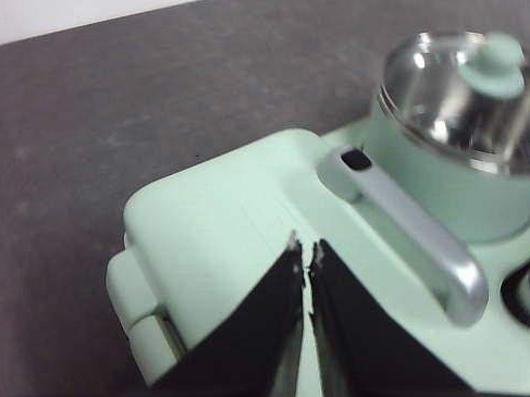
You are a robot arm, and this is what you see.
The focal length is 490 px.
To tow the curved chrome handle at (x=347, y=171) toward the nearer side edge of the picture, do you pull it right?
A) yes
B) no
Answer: A
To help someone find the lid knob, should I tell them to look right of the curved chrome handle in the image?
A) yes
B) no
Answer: A
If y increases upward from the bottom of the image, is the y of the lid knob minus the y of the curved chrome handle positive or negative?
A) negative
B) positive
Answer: B
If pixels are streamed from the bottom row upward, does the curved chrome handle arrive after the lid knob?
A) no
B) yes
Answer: A
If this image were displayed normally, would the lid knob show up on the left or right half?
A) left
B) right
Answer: B
